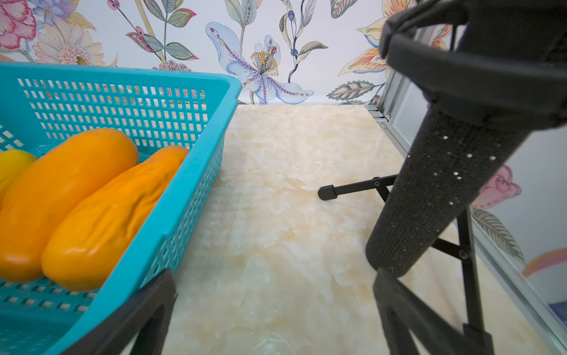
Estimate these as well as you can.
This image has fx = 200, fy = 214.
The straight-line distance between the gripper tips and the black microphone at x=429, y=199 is 0.110 m.
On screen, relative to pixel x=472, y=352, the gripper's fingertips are higher.
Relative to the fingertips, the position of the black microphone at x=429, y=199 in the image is higher.
